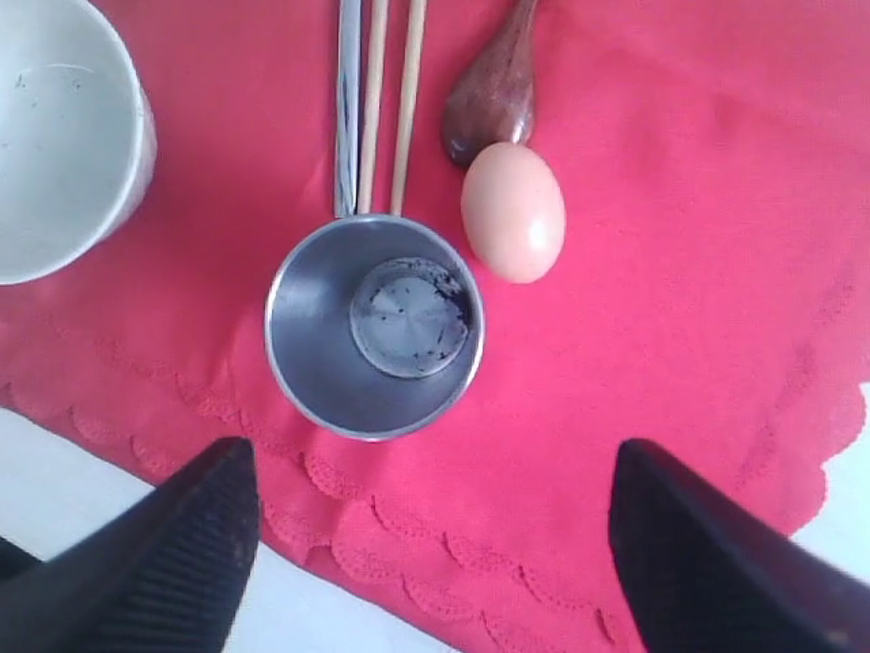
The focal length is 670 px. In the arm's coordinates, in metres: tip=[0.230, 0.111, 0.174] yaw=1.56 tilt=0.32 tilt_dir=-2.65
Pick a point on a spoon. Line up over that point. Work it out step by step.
Spoon: pixel (491, 101)
Where the gripper would land: (481, 374)
Offset right in the image: about -0.003 m
Offset up in the image: about 0.106 m
Image right, in the arm's axes = (cos(yaw), sin(yaw)) = (cos(1.56), sin(1.56)) = (0.011, 1.000)
Image up, in the arm's axes = (-sin(yaw), cos(yaw)) = (-1.000, 0.011)
Move = offset right * image right + offset up * image up = -0.003 * (0.011, 1.000) + 0.106 * (-1.000, 0.011) = (-0.106, -0.002) m
Target = tip + move = (0.230, 0.111) + (-0.106, -0.002) = (0.124, 0.109) m
Distance to move = sqrt((-0.106)^2 + (-0.002)^2) = 0.106 m
Lined up already (within 0.02 m)? 0.106 >= 0.02, so no
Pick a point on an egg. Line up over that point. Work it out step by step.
Egg: pixel (511, 193)
Where the gripper would land: (481, 374)
Offset right in the image: about 0.007 m
Offset up in the image: about 0.065 m
Image right, in the arm's axes = (cos(yaw), sin(yaw)) = (cos(1.56), sin(1.56)) = (0.011, 1.000)
Image up, in the arm's axes = (-sin(yaw), cos(yaw)) = (-1.000, 0.011)
Move = offset right * image right + offset up * image up = 0.007 * (0.011, 1.000) + 0.065 * (-1.000, 0.011) = (-0.065, 0.008) m
Target = tip + move = (0.230, 0.111) + (-0.065, 0.008) = (0.165, 0.119) m
Distance to move = sqrt((-0.065)^2 + 0.008^2) = 0.065 m
Lined up already (within 0.02 m)? 0.065 >= 0.02, so no
